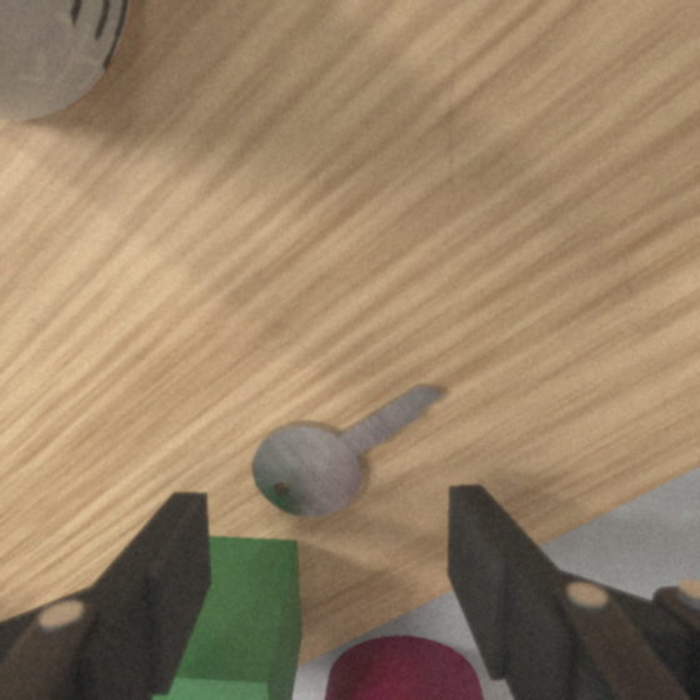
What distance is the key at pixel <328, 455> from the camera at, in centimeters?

11.4 cm

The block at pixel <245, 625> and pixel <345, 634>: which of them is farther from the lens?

Pixel <345, 634>

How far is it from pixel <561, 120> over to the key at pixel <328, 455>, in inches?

3.3 in

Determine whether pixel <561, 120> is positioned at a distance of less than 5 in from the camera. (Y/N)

Y

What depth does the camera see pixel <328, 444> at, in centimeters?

11.3 cm

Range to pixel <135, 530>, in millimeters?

131 mm

